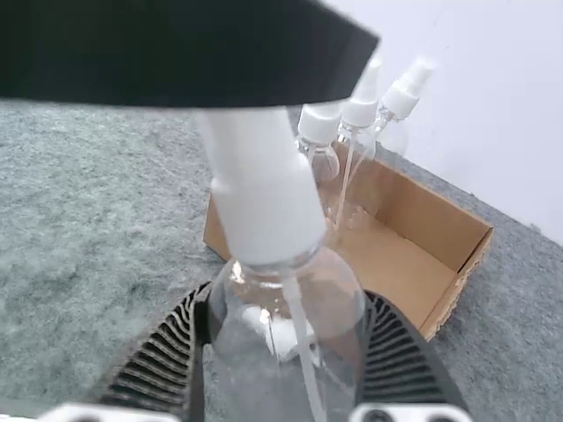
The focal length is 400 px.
Relative to the camera, point (287, 410) sits at a depth of 11 centimeters.
Relative to the camera, point (392, 192) sits at a depth of 34 centimeters.
Seen from the camera, of point (553, 210) and point (434, 203) the further one is point (553, 210).
From the viewpoint of this photo, point (485, 387) is 26 centimeters away.
Point (553, 210) and point (45, 218) sit about 46 centimeters from each other.
From the viewpoint of this photo, point (429, 190) is 32 centimeters away.
